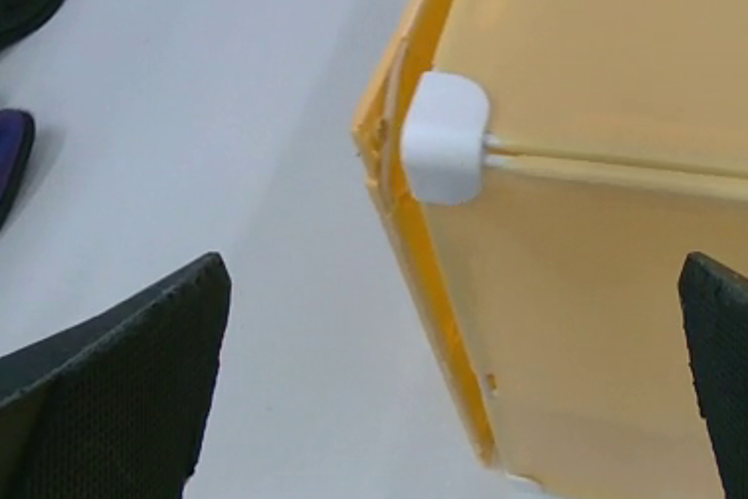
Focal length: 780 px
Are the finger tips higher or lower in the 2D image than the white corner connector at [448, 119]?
lower
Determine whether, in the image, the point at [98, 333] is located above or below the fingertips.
below
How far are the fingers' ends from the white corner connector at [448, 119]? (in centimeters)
6.4 cm
